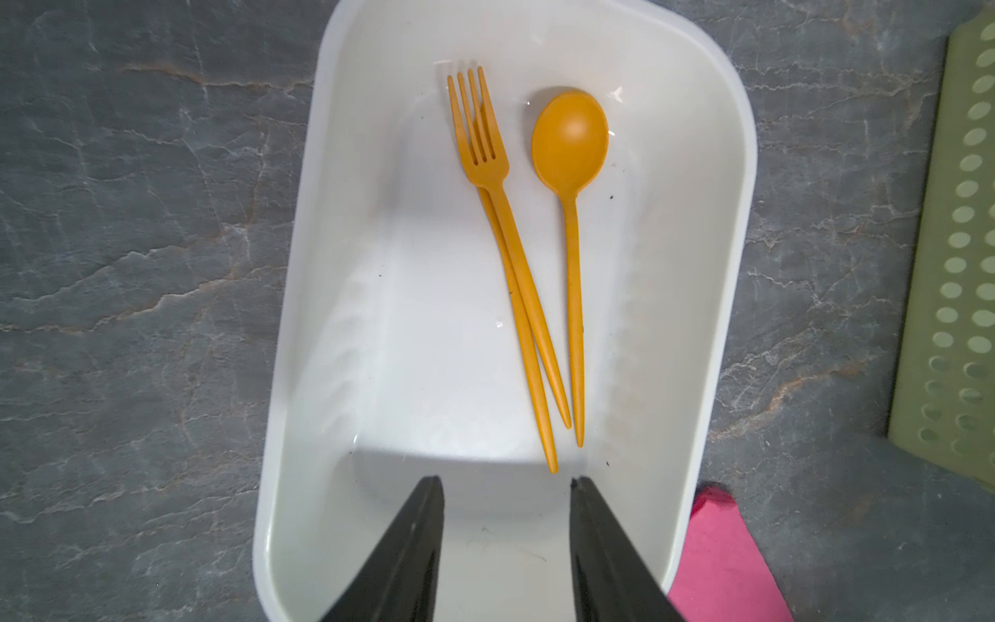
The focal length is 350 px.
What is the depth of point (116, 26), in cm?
15.2
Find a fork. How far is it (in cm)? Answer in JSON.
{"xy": [485, 156], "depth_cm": 17.8}
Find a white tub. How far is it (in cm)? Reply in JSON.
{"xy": [301, 270], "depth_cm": 11.2}
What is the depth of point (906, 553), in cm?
26.5
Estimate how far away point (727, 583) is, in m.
0.23
